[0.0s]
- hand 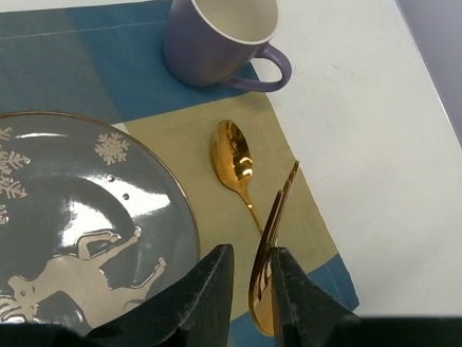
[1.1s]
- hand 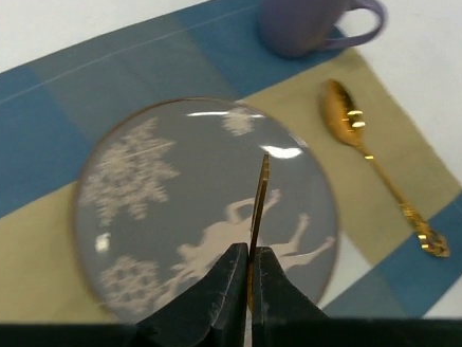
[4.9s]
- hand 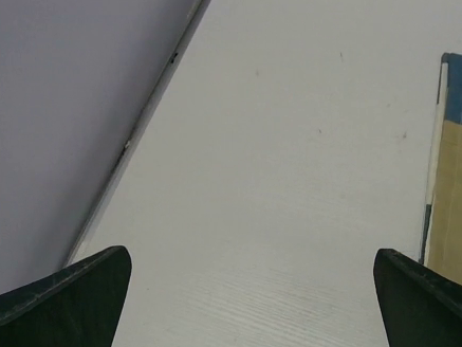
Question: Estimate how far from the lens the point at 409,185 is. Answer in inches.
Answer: 16.8 inches

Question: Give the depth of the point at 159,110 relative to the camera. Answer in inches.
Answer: 20.2 inches

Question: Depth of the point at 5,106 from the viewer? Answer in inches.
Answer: 14.1 inches

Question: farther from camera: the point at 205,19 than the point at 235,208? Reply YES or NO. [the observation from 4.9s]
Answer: YES

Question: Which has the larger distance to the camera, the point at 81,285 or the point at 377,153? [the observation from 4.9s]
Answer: the point at 377,153

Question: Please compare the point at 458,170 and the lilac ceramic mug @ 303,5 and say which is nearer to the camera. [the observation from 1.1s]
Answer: the lilac ceramic mug @ 303,5

